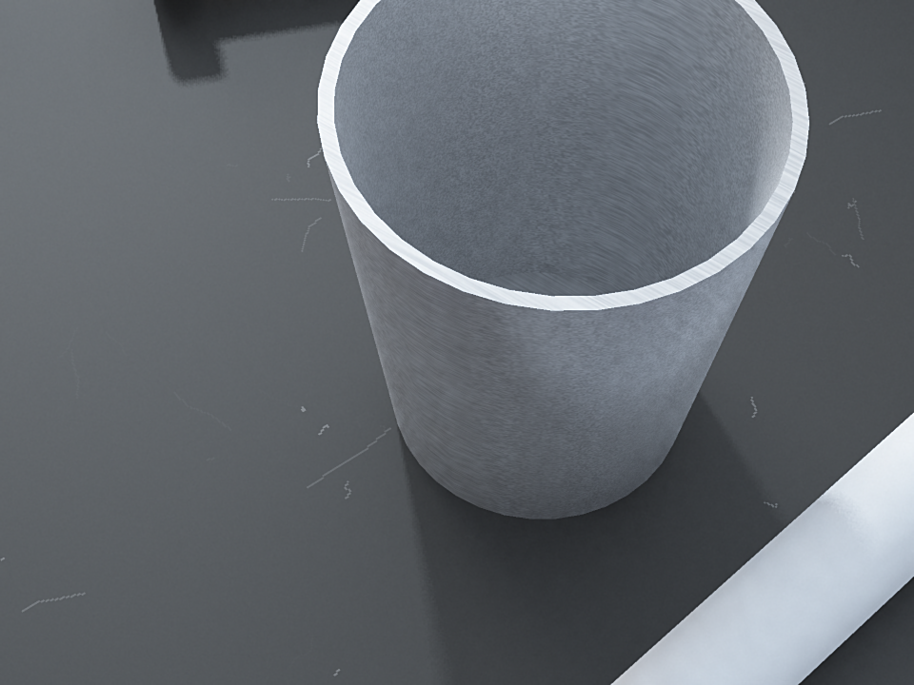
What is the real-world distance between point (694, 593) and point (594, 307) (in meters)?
0.104

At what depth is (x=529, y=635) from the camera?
509mm

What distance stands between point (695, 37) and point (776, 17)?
4.70 inches

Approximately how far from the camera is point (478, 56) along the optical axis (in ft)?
1.640

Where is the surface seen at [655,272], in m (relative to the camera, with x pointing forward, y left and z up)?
(0.535, -0.043, 0.015)

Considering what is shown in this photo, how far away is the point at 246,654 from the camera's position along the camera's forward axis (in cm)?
50.6

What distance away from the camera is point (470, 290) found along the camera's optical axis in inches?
17.10

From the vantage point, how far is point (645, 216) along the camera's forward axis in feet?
1.730

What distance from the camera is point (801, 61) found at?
1.943 feet

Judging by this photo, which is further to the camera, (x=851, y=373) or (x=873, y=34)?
(x=873, y=34)

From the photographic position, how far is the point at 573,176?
1.736 feet

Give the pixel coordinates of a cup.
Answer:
(555, 205)

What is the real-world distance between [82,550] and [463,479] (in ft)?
0.265

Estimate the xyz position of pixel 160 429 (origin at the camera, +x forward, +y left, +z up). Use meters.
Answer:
(0.534, 0.064, -0.019)

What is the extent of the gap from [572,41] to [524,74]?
0.52 inches

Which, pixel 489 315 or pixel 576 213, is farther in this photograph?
pixel 576 213

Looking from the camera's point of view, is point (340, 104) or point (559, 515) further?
point (559, 515)

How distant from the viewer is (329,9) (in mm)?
598
